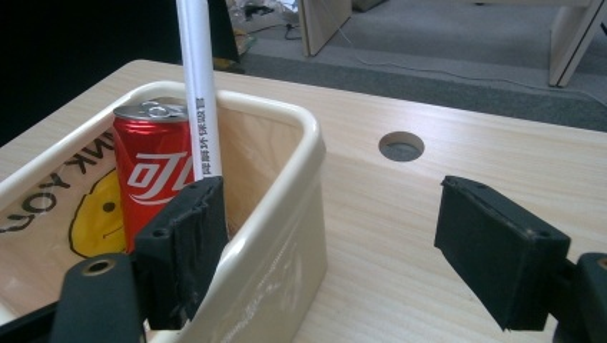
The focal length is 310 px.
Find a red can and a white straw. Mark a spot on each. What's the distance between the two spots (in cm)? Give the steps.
Red can: pixel (152, 146), depth ≈ 18.9 cm
White straw: pixel (191, 53), depth ≈ 18.9 cm
Difference in the image plane ≈ 6.1 cm
Depth difference = 18.9 - 18.9 = 0.0 cm
Straight-line distance = √(difference in the image plane² + depth difference²) = √(6.1² + 0.0²) = 6.1 cm
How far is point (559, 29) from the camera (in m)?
1.450
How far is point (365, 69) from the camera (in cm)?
159.5
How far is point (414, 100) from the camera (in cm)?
139.2
